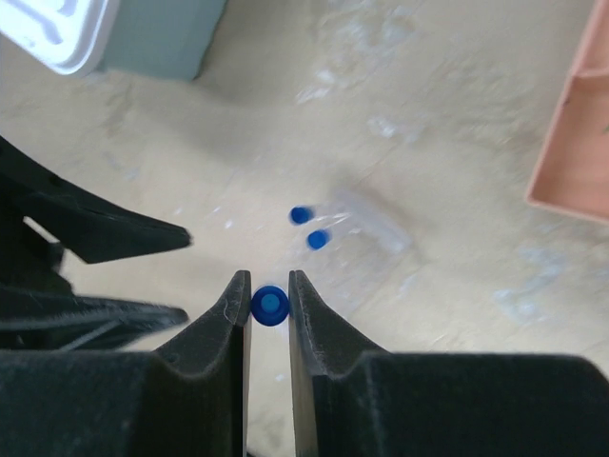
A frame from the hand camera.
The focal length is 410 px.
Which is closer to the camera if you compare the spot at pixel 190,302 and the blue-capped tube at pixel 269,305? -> The spot at pixel 190,302 and the blue-capped tube at pixel 269,305 differ in depth, and the closer of them is the blue-capped tube at pixel 269,305.
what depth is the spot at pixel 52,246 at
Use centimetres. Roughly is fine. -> From the look of it, the spot at pixel 52,246 is 25 cm from the camera.
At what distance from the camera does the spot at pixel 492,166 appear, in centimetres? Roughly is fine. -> The distance between the lens and the spot at pixel 492,166 is 32 cm.
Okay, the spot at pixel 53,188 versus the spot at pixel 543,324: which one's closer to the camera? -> Depth-wise, of the spot at pixel 53,188 and the spot at pixel 543,324, the nearer is the spot at pixel 53,188.
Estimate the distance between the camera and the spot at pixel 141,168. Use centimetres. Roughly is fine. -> The z-distance from the camera to the spot at pixel 141,168 is 48 cm.
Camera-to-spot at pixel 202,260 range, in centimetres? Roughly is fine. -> The spot at pixel 202,260 appears at a camera distance of 45 cm.
